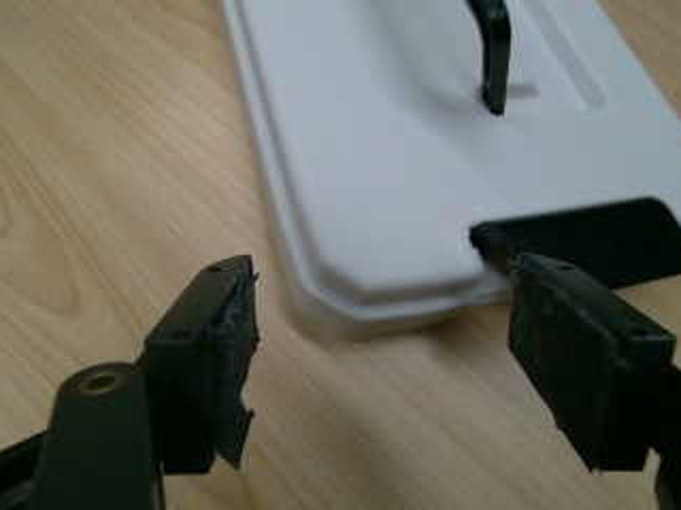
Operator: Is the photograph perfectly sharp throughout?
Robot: No, the photograph is somewhat soft and blurry.
Operator: Estimate the true distance between the spot at (596, 241) and the point at (339, 43). Answer in millimeters.
Robot: 119
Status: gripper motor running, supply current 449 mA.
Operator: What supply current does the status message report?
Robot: The status message reports a supply current of 449 mA.
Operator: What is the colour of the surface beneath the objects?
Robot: Light brown, with a wood grain
Operator: depth of the point at (511, 130)
Answer in millimeters.
Robot: 173
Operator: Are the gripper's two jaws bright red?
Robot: No, the gripper's two jaws are black.
Operator: which is nearer, the point at (339, 43) or the spot at (596, 241)
Robot: spot at (596, 241)
